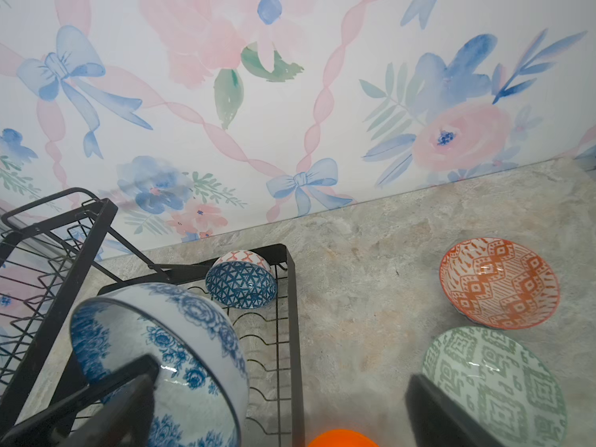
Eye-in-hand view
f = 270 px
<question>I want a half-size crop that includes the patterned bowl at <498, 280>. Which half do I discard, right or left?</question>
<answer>left</answer>
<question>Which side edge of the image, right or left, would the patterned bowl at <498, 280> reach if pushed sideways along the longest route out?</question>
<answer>left</answer>
